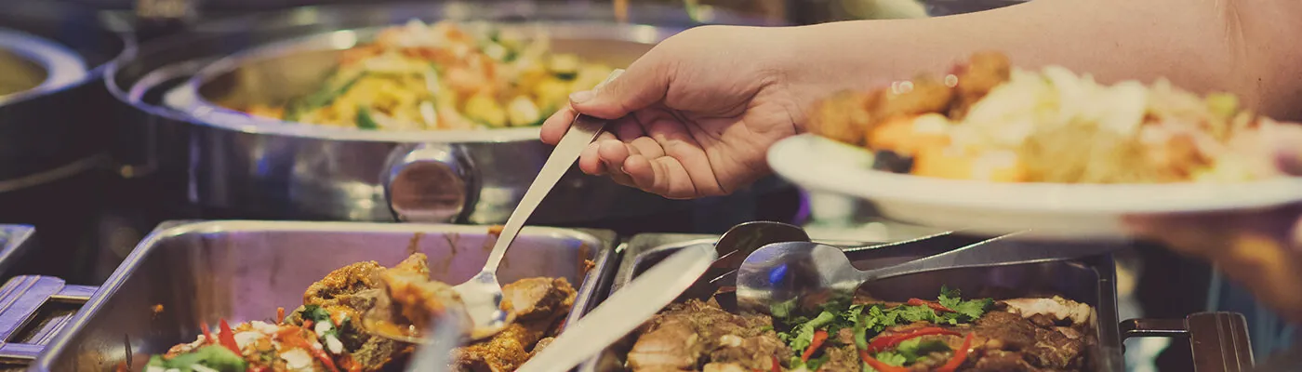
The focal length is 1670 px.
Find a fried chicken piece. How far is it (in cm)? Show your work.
Pixel: (419, 297)
Endpoints: (380, 277), (468, 317)
Size in the image = sqrt((468 - 380)^2 + (317 - 277)^2) = 97 px
Real size: about 5.8 cm
Distance from the camera = focal length * real size / size in the image = 1670 * 5.8 / 97 = 99.9 cm
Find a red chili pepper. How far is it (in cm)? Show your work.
Pixel: (905, 336)
Endpoints: (869, 345), (961, 333)
Size in the image = sqrt((961 - 869)^2 + (345 - 333)^2) = 93 px
Real size: about 5.9 cm
Distance from the camera = focal length * real size / size in the image = 1670 * 5.9 / 93 = 105.9 cm
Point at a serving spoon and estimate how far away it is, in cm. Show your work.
Pixel: (846, 279)
Endpoints: (737, 281), (1115, 245)
Size in the image = sqrt((1115 - 737)^2 + (281 - 245)^2) = 380 px
Real size: about 24.6 cm
Distance from the camera = focal length * real size / size in the image = 1670 * 24.6 / 380 = 108.1 cm
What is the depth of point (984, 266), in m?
1.12
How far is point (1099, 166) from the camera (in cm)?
79.1
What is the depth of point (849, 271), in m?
1.09
